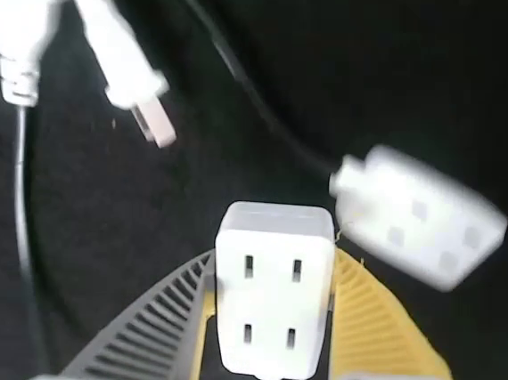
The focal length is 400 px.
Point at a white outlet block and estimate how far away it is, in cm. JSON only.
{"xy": [274, 247], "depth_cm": 10.9}
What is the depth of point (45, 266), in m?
0.17
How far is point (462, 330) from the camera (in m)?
0.19
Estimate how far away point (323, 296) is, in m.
0.11
